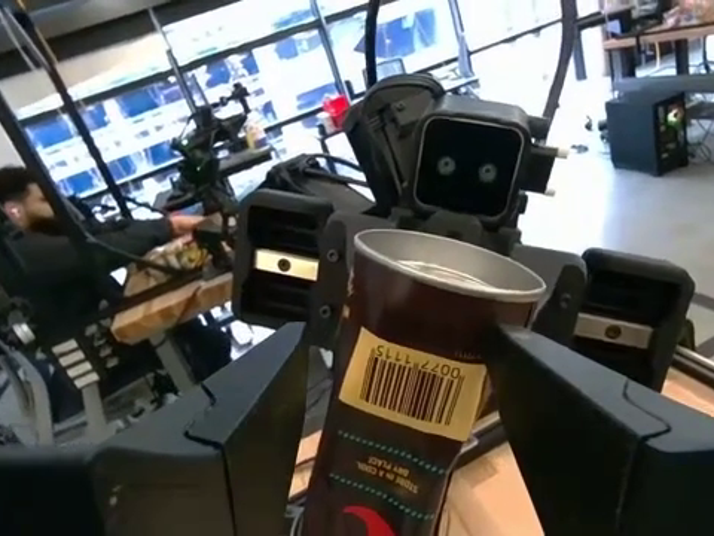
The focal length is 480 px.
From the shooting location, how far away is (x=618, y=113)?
10.894 feet

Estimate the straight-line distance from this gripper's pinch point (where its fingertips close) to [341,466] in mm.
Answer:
34

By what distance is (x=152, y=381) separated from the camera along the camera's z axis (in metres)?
1.647

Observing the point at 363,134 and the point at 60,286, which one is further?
the point at 60,286

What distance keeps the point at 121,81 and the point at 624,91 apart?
12.606ft

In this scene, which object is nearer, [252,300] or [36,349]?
[252,300]

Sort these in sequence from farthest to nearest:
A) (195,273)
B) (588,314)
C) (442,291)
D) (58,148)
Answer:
(58,148), (195,273), (588,314), (442,291)

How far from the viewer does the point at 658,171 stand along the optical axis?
3104 mm

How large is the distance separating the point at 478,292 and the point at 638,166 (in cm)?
374.0

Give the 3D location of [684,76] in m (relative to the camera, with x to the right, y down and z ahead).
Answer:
(2.135, -1.245, 3.093)

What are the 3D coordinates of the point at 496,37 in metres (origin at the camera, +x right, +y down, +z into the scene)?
(1.176, -1.943, 4.063)

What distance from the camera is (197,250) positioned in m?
1.681

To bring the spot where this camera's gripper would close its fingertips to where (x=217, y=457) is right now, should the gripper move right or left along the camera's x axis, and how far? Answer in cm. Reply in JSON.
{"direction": "left", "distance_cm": 2.9}

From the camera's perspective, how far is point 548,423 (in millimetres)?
87

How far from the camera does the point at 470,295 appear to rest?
9.9 centimetres

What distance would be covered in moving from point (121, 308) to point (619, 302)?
5.349 ft

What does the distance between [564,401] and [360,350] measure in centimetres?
4.5

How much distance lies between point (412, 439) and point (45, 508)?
0.084m

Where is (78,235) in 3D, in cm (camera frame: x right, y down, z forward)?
(-83.4, -9.6, 145.8)

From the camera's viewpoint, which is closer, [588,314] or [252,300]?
[588,314]

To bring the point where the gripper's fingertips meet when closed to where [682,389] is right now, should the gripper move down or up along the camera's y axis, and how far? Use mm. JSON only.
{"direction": "down", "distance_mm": 132}

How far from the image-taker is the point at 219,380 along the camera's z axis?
78 millimetres

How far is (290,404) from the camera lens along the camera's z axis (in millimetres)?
88

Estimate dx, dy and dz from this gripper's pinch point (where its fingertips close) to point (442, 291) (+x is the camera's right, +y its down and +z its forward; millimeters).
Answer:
(5, -14, -10)

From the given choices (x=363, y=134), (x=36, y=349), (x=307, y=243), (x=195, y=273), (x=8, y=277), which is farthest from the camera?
(x=195, y=273)

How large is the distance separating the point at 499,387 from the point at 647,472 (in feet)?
0.148

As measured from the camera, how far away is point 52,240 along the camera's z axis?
1.409 m
